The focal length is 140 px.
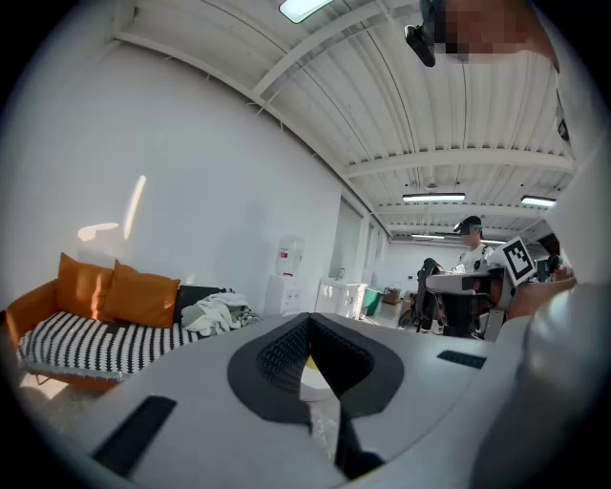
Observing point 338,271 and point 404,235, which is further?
point 404,235

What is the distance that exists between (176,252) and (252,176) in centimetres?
104.5

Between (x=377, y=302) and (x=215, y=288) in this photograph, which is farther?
(x=377, y=302)

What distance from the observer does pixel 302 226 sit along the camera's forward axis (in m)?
2.00

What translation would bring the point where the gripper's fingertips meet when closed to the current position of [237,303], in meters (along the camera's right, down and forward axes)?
(-0.564, 0.420, 0.925)

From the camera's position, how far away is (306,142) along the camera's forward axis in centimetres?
179.8

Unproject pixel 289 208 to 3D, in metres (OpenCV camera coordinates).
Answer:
(-0.226, -0.450, 1.818)

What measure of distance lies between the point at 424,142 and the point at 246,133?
2281 mm

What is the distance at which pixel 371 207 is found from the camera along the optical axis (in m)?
3.61

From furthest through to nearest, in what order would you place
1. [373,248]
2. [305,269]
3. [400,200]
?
1. [373,248]
2. [400,200]
3. [305,269]

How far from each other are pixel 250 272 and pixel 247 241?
0.34 metres

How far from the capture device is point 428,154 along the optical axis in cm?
150.4

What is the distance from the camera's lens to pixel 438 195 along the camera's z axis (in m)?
1.96

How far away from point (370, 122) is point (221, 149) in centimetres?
178.0

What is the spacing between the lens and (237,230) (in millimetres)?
1345

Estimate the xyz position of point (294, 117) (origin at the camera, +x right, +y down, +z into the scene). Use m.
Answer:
(-0.164, -1.608, 1.499)

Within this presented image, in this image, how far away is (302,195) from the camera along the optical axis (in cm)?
196.8

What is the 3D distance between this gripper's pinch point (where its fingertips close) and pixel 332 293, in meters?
2.27

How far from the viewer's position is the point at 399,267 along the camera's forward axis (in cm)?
477.2

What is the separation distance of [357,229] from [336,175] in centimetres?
175.3

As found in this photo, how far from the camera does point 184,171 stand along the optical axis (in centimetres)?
92.8

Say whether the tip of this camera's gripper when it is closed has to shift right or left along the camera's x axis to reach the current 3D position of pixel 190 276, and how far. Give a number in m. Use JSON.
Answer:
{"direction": "left", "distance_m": 1.018}

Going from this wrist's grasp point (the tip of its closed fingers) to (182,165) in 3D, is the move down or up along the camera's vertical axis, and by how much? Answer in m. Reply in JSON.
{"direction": "up", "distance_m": 0.713}

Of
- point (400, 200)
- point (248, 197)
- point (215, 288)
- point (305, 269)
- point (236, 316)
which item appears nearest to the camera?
point (236, 316)

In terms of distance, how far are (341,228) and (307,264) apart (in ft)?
4.67

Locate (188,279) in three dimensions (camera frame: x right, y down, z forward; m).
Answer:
(-1.024, 0.308, 1.023)

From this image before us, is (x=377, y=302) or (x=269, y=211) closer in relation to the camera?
(x=269, y=211)
